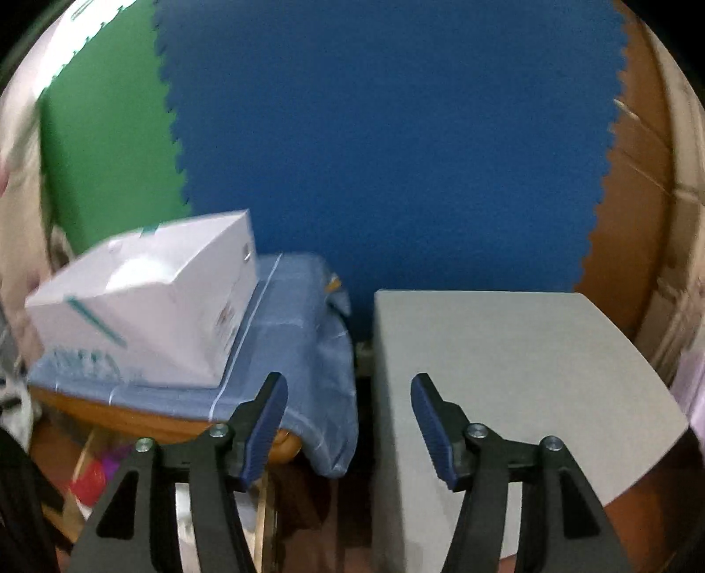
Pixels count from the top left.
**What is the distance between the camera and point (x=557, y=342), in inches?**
Somewhere near 12.1 in.

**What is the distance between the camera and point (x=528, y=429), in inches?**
Somewhere near 8.0 in.

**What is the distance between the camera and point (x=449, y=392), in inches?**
Somewhere near 10.1 in.

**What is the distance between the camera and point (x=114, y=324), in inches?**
Somewhere near 6.8 in.

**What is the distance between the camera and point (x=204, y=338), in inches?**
Somewhere near 8.1 in.

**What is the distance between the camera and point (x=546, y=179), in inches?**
Somewhere near 16.6 in.

